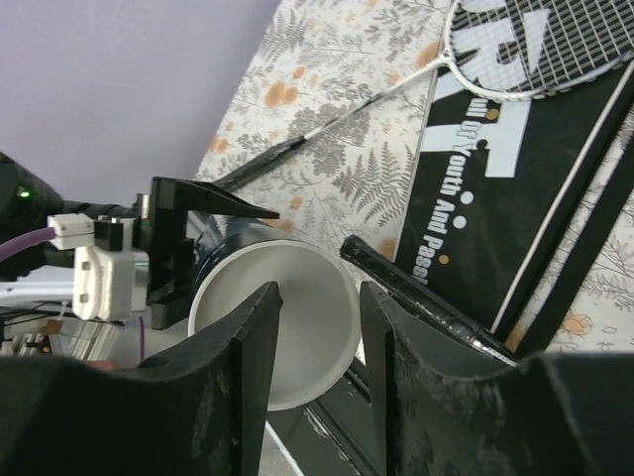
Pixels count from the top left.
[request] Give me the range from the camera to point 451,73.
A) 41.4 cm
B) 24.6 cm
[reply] A
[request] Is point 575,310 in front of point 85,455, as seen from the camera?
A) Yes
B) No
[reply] B
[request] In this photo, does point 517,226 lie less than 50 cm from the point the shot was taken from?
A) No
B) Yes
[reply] B
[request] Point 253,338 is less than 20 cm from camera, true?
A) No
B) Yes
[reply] B
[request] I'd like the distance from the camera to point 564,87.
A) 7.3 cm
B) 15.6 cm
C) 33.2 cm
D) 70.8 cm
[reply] C
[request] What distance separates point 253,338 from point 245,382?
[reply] 1.3 cm
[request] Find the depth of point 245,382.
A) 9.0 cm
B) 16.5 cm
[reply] A
